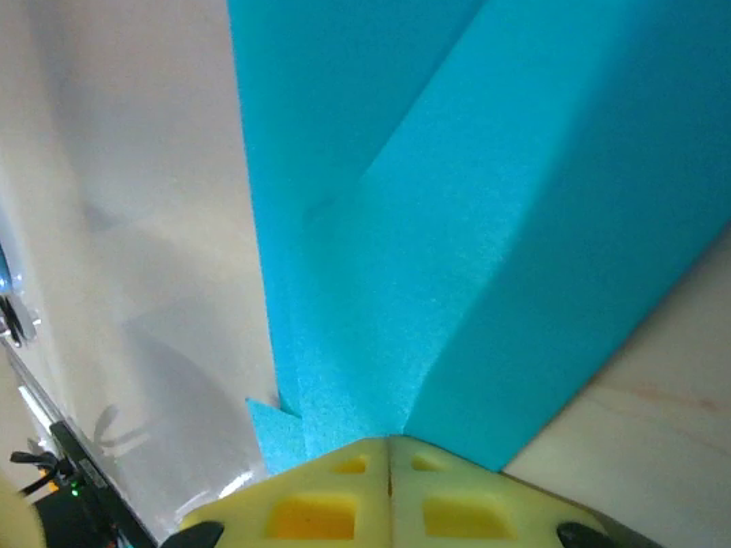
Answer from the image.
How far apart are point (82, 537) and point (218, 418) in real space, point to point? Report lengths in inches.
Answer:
12
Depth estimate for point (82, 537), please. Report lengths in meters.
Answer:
0.38
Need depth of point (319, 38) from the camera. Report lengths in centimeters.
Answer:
7
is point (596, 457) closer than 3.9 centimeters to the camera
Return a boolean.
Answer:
false
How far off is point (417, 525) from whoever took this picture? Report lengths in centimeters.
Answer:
6
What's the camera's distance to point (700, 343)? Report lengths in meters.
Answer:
0.05
